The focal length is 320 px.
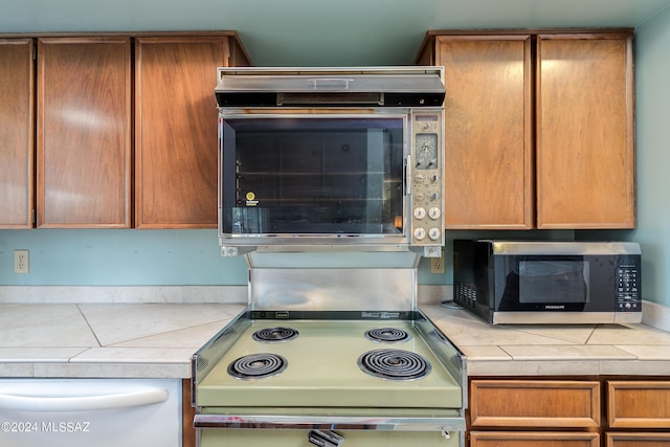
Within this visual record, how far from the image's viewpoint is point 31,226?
52.7 inches

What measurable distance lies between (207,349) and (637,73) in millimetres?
1931

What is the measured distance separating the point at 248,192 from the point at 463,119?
900mm

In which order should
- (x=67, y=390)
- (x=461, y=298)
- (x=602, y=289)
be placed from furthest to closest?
(x=461, y=298), (x=602, y=289), (x=67, y=390)

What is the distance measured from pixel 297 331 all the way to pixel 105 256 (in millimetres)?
1080

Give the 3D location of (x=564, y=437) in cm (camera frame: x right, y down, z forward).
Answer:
(68, 63, 96)

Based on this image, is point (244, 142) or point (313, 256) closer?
point (244, 142)

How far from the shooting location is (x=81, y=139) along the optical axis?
1.33 metres

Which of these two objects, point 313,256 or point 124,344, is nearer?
point 124,344

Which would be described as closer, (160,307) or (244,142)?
(244,142)

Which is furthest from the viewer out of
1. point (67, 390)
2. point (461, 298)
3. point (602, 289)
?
point (461, 298)

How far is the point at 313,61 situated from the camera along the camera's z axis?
5.30 feet

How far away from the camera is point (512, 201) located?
4.29 ft

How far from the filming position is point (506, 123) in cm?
130

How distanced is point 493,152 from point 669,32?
2.46 ft

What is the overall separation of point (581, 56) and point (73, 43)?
6.87 feet

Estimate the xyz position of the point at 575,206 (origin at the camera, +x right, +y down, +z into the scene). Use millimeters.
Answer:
(969, -68, 1298)

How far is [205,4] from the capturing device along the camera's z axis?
1.19 m

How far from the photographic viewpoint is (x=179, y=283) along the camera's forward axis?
1.64 metres

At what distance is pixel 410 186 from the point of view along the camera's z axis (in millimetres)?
1179

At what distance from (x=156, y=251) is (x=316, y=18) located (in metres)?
1.32

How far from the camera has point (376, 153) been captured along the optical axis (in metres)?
1.19

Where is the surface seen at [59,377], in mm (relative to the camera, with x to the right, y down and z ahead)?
(-819, 457, 956)
